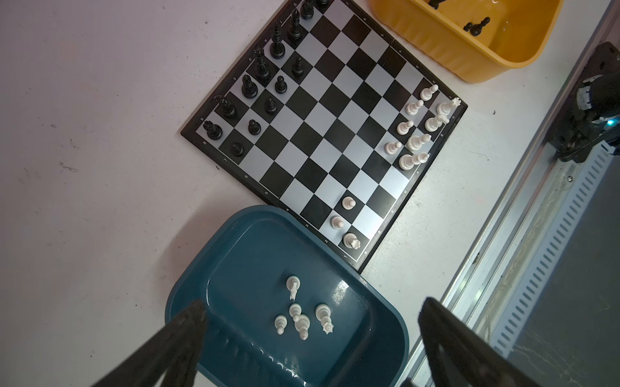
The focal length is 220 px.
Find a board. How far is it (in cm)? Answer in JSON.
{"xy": [335, 134], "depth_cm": 29.0}
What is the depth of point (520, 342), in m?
0.324
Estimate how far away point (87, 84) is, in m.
0.273
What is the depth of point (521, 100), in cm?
34.9
